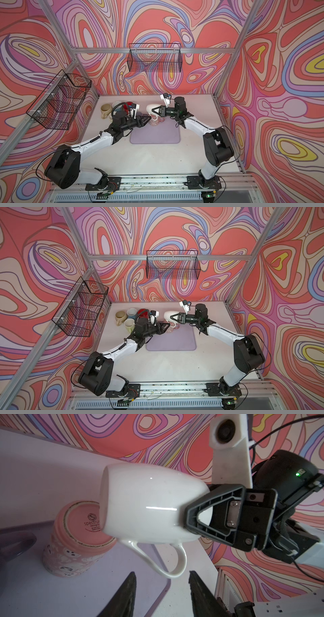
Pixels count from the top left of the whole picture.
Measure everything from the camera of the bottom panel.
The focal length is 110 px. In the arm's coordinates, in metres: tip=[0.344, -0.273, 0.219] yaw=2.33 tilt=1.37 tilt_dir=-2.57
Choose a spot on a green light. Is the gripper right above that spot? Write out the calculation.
Green light: at (297, 474)
Where the gripper would land: (82, 614)
Gap right in the picture ~ 0.112 m
Gap up in the picture ~ 0.108 m
Picture right, in the arm's axes = (cos(yaw), sin(yaw)) = (cos(2.33), sin(2.33)) = (-0.688, 0.725)
Picture up, in the arm's axes = (-sin(yaw), cos(yaw)) = (-0.725, -0.688)
Move = gap right * picture right + gap up * picture up = 0.112 * (-0.688, 0.725) + 0.108 * (-0.725, -0.688) = (-0.155, 0.007) m
Target = tip + move = (0.344, -0.273) + (-0.155, 0.007) = (0.189, -0.266) m
Distance to move = sqrt((-0.155)**2 + 0.007**2) = 0.155 m
Lined up (within 0.02 m)? 0.155 >= 0.02, so no
